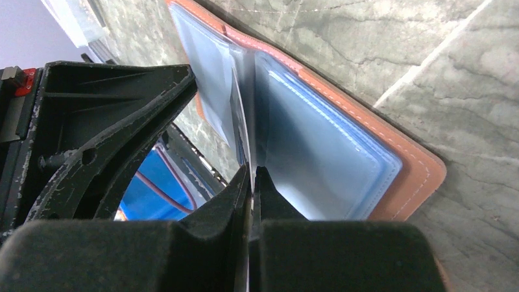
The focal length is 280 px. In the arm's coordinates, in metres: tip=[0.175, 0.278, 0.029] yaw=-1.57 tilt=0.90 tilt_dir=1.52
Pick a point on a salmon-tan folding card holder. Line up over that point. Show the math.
Salmon-tan folding card holder: pixel (291, 103)
Going straight down, the gripper lands at: (269, 160)
Gap right in the image ≈ 0.012 m
Gap up in the image ≈ 0.049 m
Image right, in the arm's axes = (cos(yaw), sin(yaw)) = (cos(-1.57), sin(-1.57)) = (0.001, -1.000)
Image up, in the arm's axes = (-sin(yaw), cos(yaw)) = (1.000, 0.001)
Move = gap right · image right + gap up · image up = 0.012 · (0.001, -1.000) + 0.049 · (1.000, 0.001) = (0.049, -0.012) m
Target = tip + move = (0.175, 0.278) + (0.049, -0.012) = (0.224, 0.266) m
Length of the move = √(0.049² + (-0.012)²) = 0.050 m
Already lined up (within 0.02 m)? 0.050 ≥ 0.02, so no
